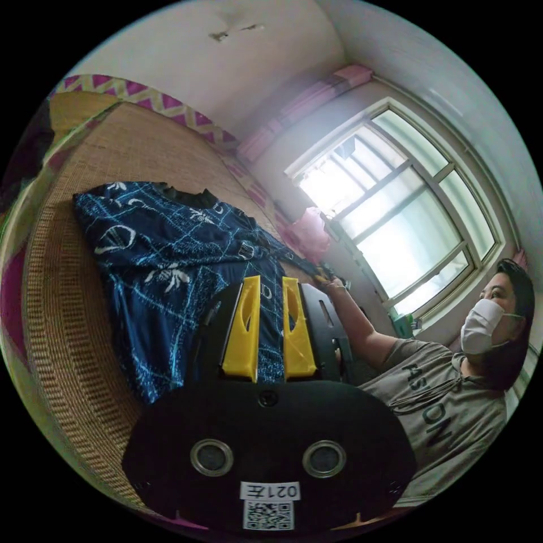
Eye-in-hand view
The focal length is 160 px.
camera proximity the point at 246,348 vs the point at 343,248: point at 246,348
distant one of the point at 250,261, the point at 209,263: point at 250,261
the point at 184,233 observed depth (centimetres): 31.2
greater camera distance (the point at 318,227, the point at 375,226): point at 375,226
